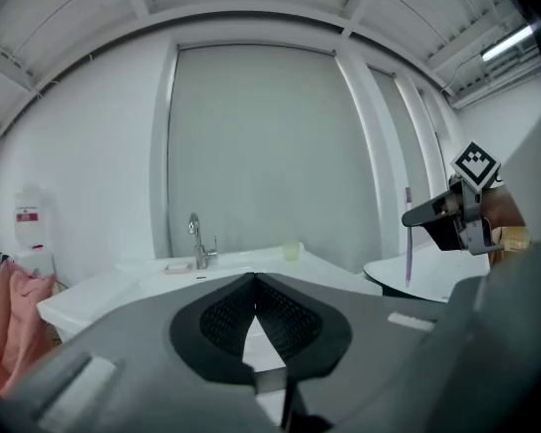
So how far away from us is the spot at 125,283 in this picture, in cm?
Approx. 43.4 cm
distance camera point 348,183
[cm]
Approx. 104.2 cm
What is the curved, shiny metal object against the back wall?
It is a faucet.
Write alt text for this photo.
A wide-angle view from a gripper's camera shows a white room with a sink area, tall pale panels and another gripper device at the right.
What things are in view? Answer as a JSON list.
["faucet", "white sink counter", "pale green cup", "pink cloth", "gripper with a black-and-white marker", "purple stick-like object", "wall dispenser", "ceiling light", "tall grey panels"]
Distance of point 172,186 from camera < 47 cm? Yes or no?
No
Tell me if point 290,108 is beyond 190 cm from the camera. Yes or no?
No
